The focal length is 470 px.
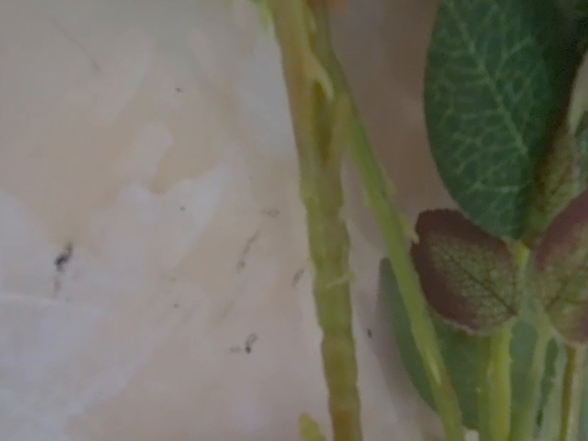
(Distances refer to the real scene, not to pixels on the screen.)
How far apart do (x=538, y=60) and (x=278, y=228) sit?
0.054 metres

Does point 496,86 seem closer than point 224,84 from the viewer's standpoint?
Yes

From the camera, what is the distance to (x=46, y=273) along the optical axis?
0.295 feet

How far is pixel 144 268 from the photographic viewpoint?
0.092 meters

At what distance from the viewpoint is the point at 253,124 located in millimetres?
99

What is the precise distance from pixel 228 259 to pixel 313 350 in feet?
0.080

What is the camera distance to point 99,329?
9.0cm

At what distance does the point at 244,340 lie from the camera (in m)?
0.093

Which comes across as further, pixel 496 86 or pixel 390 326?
pixel 390 326

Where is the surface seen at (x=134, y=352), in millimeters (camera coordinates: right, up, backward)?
(-29, -24, -90)

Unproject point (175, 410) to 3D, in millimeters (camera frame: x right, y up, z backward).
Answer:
(-22, -34, -90)

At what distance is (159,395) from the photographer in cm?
9.0

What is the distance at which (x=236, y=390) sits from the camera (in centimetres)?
9.2

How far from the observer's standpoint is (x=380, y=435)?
3.74 inches

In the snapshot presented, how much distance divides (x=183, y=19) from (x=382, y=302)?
0.214 feet

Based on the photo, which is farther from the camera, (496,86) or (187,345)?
(187,345)
